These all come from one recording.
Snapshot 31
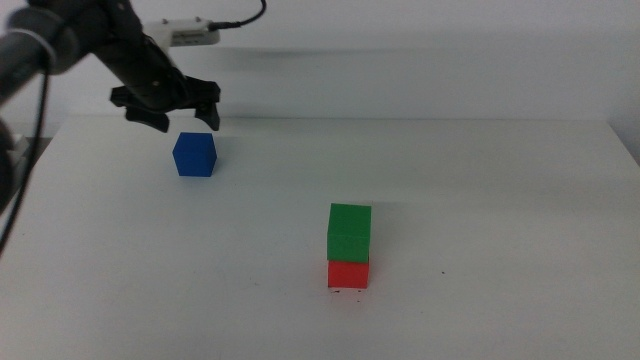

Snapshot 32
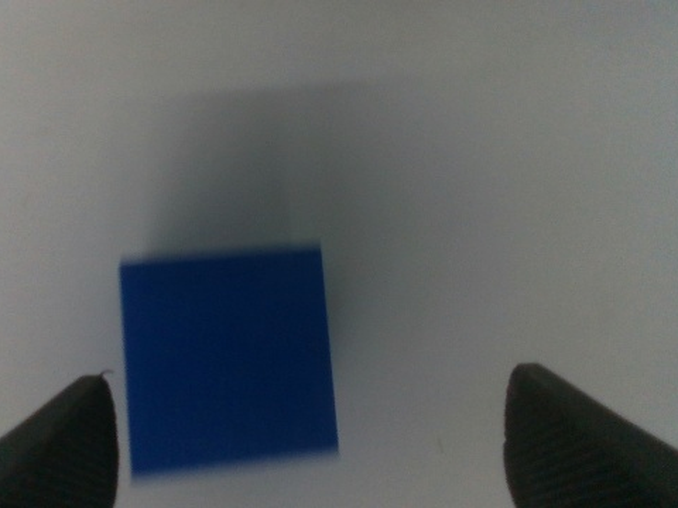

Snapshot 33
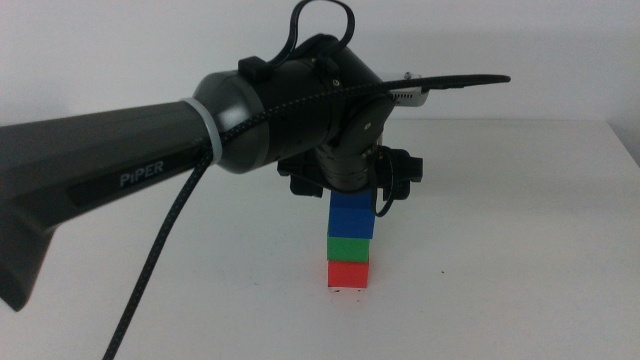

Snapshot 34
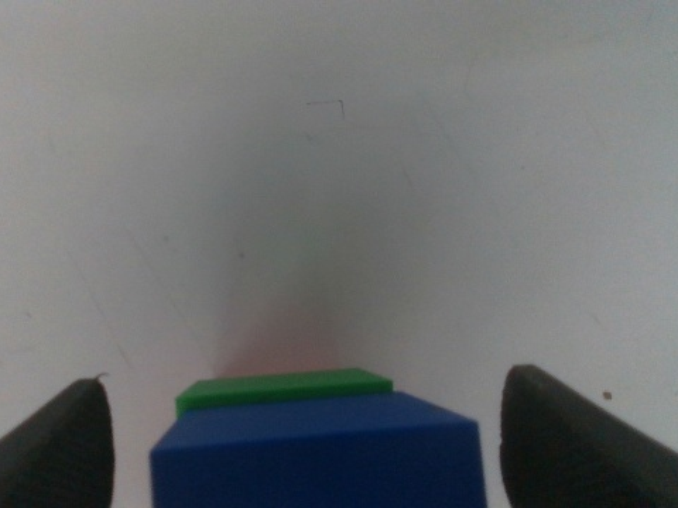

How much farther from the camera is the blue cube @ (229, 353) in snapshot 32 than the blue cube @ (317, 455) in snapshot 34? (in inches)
1.0 inches
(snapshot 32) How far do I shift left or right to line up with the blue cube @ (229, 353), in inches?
0.8 inches to the left
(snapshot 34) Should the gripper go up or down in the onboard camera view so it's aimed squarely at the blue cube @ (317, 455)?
Down
